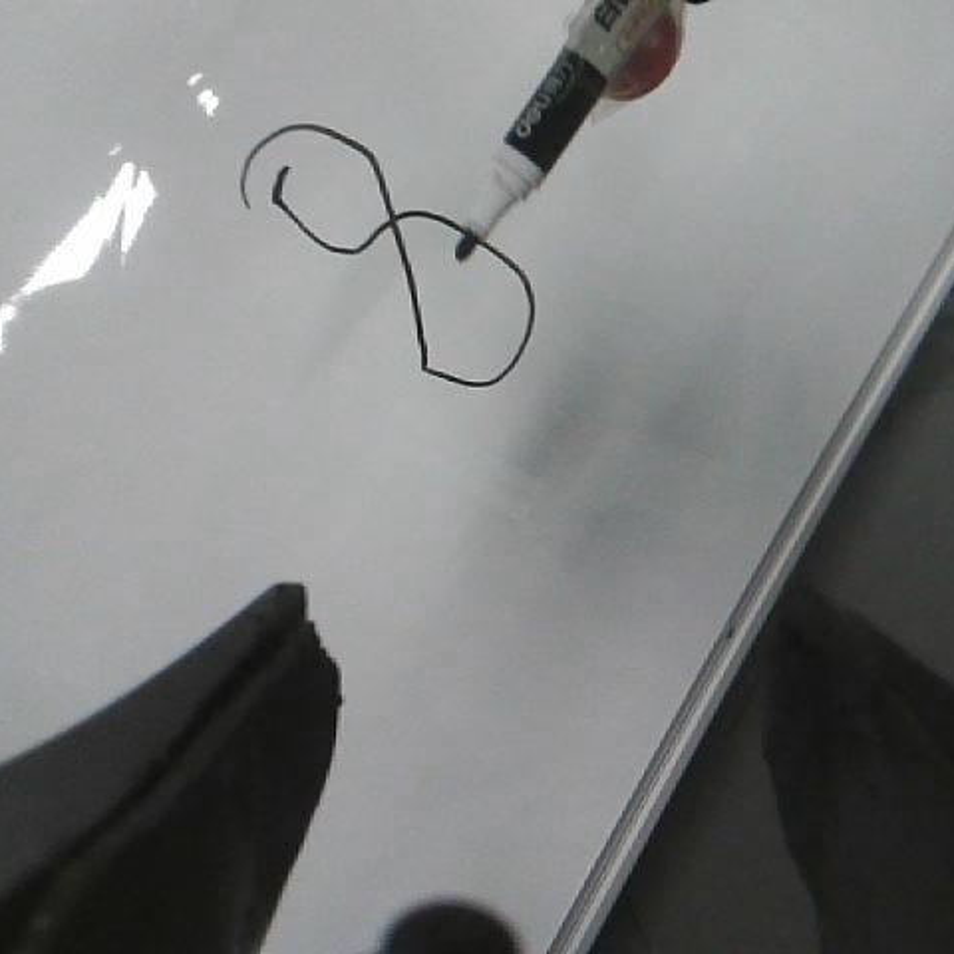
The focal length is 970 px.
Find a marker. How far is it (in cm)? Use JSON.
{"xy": [559, 104], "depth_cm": 24.3}
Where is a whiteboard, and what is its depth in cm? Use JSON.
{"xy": [179, 412], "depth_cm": 33.4}
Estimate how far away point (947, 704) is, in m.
0.085
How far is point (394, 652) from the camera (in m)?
0.374
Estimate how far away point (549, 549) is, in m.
0.406
